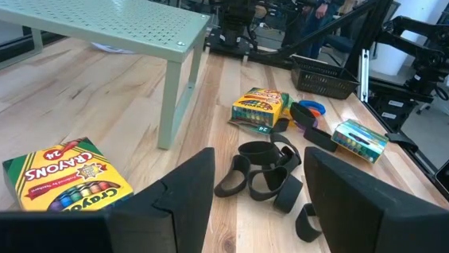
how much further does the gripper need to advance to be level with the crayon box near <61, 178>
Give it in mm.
96 mm forward.
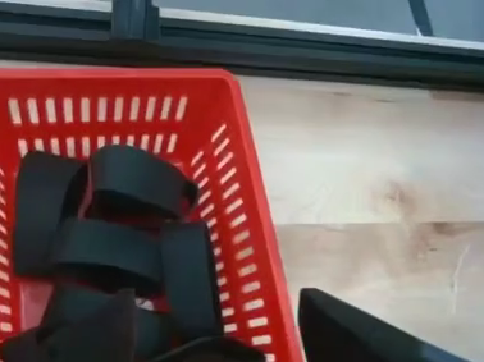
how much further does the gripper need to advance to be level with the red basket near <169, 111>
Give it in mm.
98 mm forward.
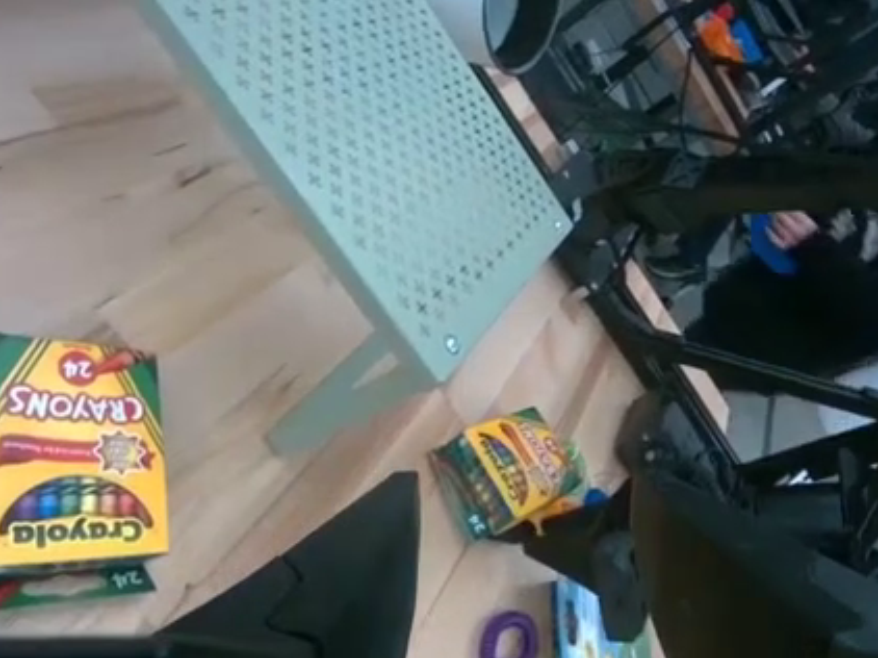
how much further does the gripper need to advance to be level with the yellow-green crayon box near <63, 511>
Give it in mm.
138 mm forward.
